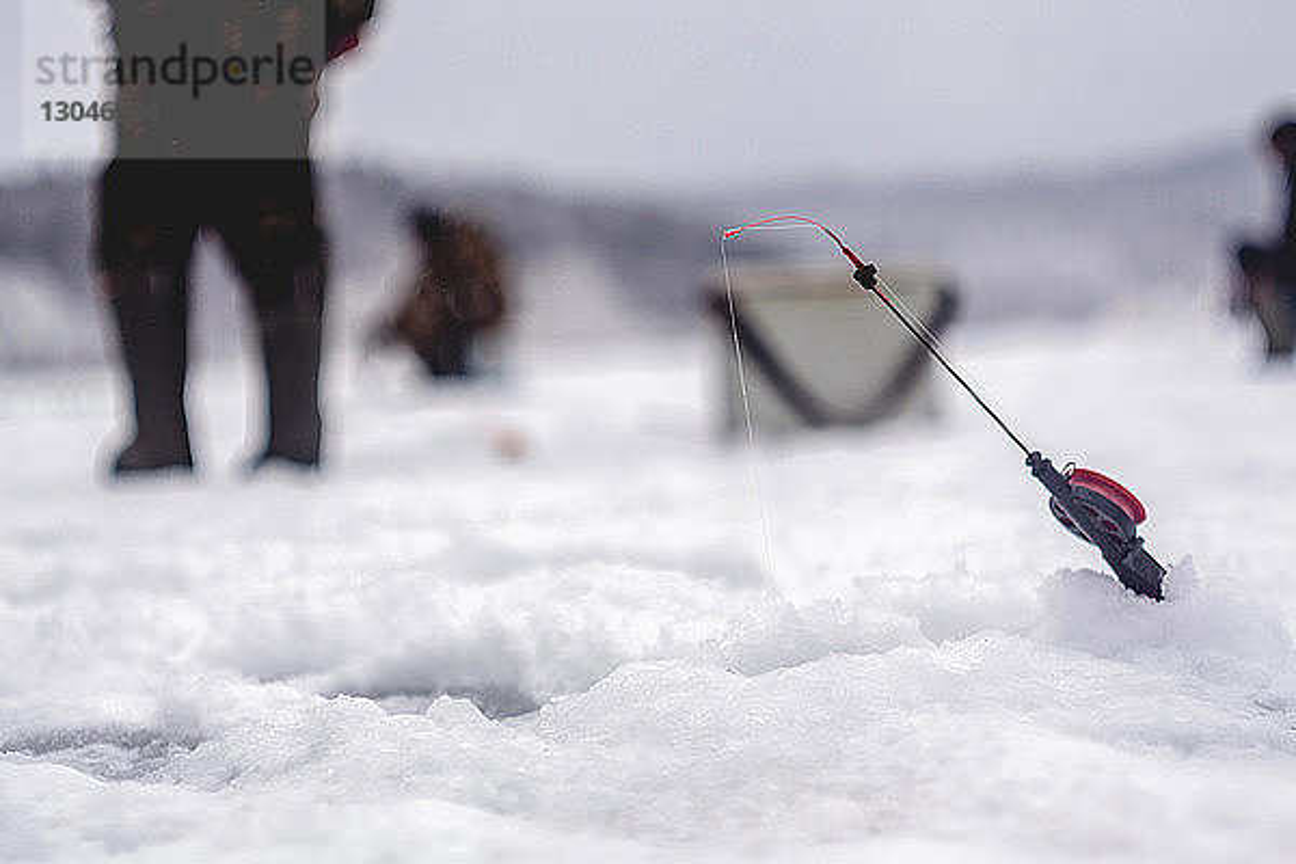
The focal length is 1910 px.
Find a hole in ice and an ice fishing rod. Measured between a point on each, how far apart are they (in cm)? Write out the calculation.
Hole in ice: pixel (474, 694), depth ≈ 140.4 cm
Ice fishing rod: pixel (1065, 489), depth ≈ 133.2 cm
Gap in the image plane ≈ 44.6 cm
Depth gap = 140.4 - 133.2 = 7.2 cm
Total distance = √(gap in the image plane² + depth gap²) = √(44.6² + 7.2²) = 45.2 cm
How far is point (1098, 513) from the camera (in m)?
1.329
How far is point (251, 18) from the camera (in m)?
2.021
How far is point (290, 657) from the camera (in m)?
1.471
